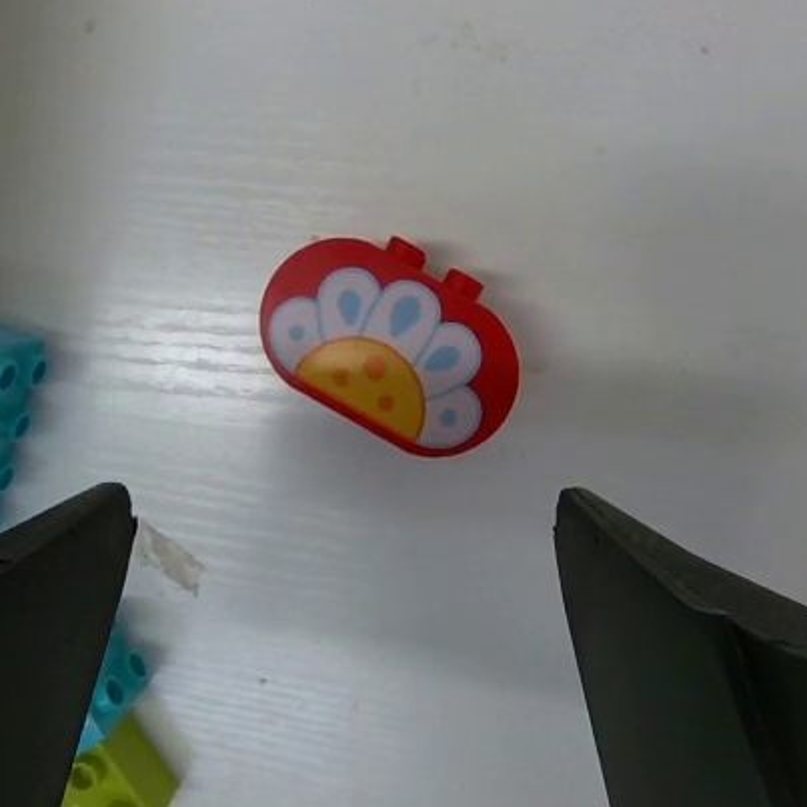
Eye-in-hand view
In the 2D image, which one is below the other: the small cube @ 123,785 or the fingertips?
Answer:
the small cube @ 123,785
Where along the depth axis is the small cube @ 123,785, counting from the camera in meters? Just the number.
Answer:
0.215
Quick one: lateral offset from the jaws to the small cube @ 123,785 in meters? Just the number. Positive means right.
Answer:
-0.062
